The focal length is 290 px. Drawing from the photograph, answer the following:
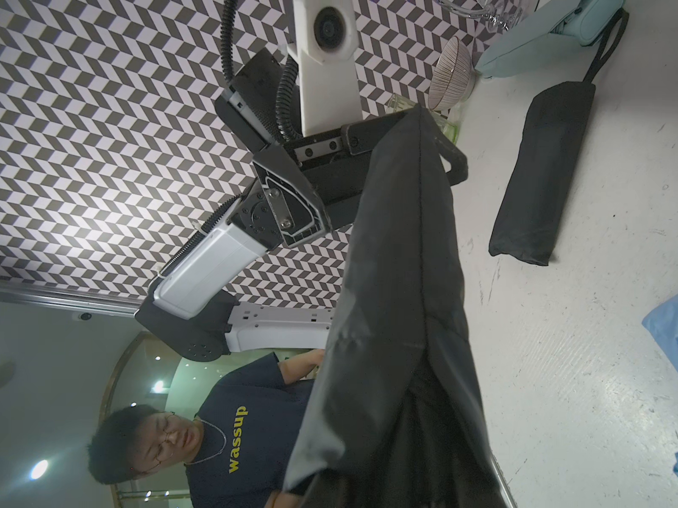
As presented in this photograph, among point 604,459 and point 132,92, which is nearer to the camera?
point 604,459

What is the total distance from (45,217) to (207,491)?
0.79 meters

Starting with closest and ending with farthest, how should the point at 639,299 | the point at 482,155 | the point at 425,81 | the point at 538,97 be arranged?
the point at 639,299 < the point at 538,97 < the point at 482,155 < the point at 425,81

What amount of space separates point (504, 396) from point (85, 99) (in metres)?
0.81

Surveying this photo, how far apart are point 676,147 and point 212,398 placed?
1190 mm

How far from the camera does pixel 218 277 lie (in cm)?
36.7

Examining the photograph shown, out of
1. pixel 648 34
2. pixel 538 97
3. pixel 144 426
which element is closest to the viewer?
pixel 648 34

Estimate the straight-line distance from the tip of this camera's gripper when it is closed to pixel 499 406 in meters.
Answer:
0.28

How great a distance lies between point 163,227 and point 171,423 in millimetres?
532

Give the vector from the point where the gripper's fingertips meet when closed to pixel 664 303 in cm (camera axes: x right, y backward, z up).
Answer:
(19.3, -6.0, 2.5)

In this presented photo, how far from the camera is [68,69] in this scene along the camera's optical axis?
573 millimetres

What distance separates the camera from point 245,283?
79.8cm

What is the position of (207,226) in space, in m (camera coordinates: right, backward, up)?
(-0.151, -0.363, 0.029)

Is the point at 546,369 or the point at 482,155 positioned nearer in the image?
the point at 546,369

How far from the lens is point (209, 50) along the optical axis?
56.0 cm

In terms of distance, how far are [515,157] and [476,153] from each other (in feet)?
0.31

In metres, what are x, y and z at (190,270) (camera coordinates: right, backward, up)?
(-0.168, -0.359, -0.019)

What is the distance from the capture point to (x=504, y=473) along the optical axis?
27.0 cm

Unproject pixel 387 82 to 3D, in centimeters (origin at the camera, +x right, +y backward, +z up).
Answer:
(10.3, -57.9, 32.6)

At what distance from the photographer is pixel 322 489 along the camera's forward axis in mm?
56

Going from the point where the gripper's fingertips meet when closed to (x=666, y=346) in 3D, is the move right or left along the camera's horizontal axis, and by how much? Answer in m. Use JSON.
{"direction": "right", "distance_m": 0.187}

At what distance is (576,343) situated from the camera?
0.22 m

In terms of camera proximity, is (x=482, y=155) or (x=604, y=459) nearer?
(x=604, y=459)

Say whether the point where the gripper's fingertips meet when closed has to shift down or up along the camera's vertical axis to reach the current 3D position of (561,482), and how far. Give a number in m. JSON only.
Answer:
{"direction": "down", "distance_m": 0.129}

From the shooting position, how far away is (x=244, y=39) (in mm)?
547

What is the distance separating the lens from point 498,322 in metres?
0.32

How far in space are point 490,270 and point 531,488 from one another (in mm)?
220
